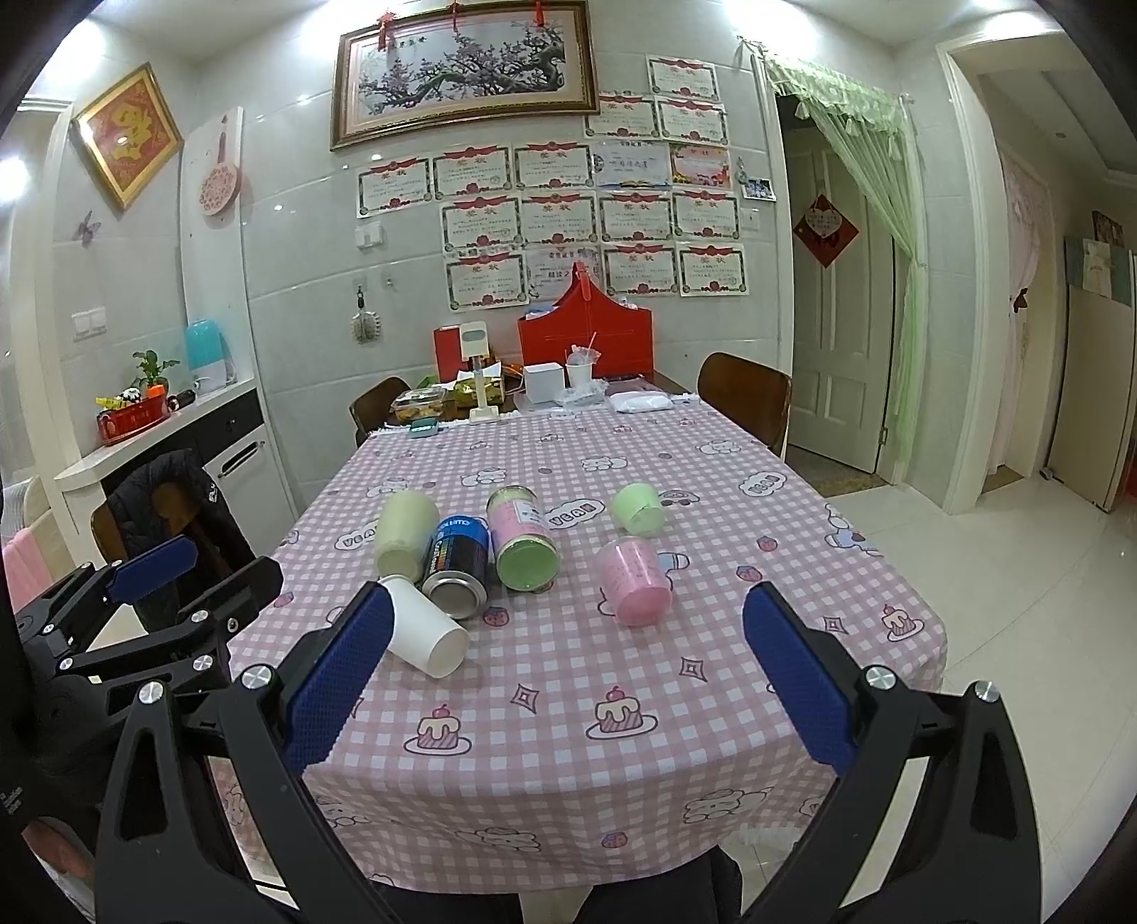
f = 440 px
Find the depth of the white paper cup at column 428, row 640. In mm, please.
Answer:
330mm
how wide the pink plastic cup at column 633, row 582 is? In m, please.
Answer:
0.058m
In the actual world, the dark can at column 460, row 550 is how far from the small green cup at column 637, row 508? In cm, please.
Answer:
21.2cm
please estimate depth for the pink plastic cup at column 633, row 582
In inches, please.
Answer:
14.9in
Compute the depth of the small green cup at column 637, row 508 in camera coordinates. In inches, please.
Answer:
20.2in
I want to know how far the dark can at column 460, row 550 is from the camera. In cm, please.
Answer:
43.1cm
